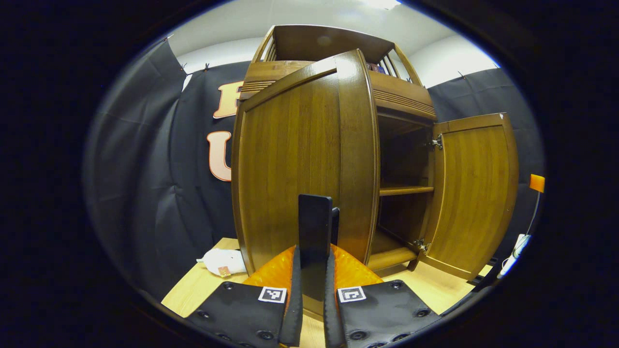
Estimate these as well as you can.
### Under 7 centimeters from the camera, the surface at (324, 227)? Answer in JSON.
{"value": false}

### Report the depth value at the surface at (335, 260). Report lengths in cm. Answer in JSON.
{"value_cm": 10.8}

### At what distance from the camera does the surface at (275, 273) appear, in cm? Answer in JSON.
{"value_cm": 8.8}

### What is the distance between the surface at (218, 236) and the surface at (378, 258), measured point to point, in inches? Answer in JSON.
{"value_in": 36.8}

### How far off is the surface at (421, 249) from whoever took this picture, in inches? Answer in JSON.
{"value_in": 13.9}

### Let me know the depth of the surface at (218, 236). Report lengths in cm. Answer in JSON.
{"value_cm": 82.4}

